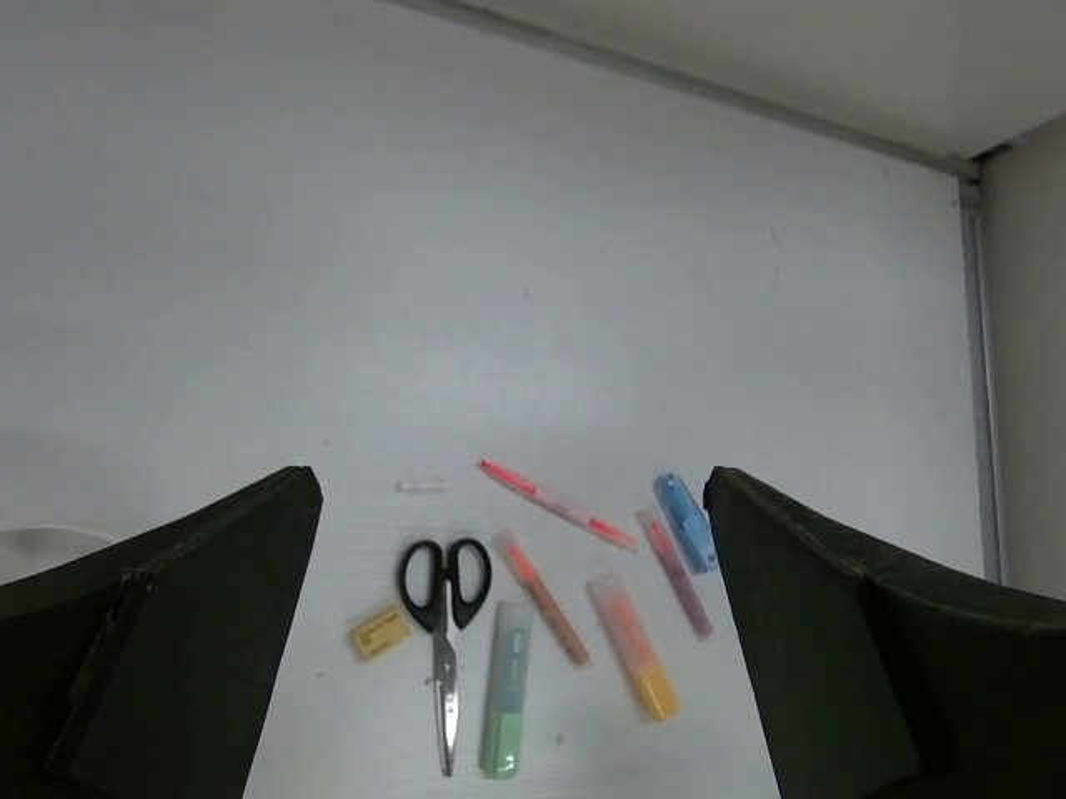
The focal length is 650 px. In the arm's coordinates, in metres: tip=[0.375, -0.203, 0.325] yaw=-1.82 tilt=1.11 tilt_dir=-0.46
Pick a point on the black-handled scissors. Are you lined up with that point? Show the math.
Black-handled scissors: pixel (445, 586)
Spot straight below the gripper: (348, 509)
Gap right in the picture ≈ 0.067 m
Gap up in the picture ≈ -0.051 m
Picture right, in the arm's axes = (cos(yaw), sin(yaw)) = (cos(-1.82), sin(-1.82)) = (-0.247, -0.969)
Picture up, in the arm's axes = (-sin(yaw), cos(yaw)) = (0.969, -0.247)
Move = gap right · picture right + gap up · picture up = 0.067 · (-0.247, -0.969) + (-0.051) · (0.969, -0.247) = (-0.066, -0.052) m
Goal = tip + move = (0.375, -0.203) + (-0.066, -0.052) = (0.309, -0.255) m
Length of the move = √((-0.066)² + (-0.052)²) = 0.084 m
Lined up (within 0.02 m)? 0.084 ≥ 0.02, so no
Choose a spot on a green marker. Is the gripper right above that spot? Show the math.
Green marker: pixel (502, 741)
Spot straight below the gripper: (348, 509)
Gap right in the picture ≈ 0.107 m
Gap up in the picture ≈ -0.156 m
Picture right, in the arm's axes = (cos(yaw), sin(yaw)) = (cos(-1.82), sin(-1.82)) = (-0.247, -0.969)
Picture up, in the arm's axes = (-sin(yaw), cos(yaw)) = (0.969, -0.247)
Move = gap right · picture right + gap up · picture up = 0.107 · (-0.247, -0.969) + (-0.156) · (0.969, -0.247) = (-0.178, -0.065) m
Goal = tip + move = (0.375, -0.203) + (-0.178, -0.065) = (0.197, -0.268) m
Length of the move = √((-0.178)² + (-0.065)²) = 0.189 m
Lined up (within 0.02 m)? 0.189 ≥ 0.02, so no
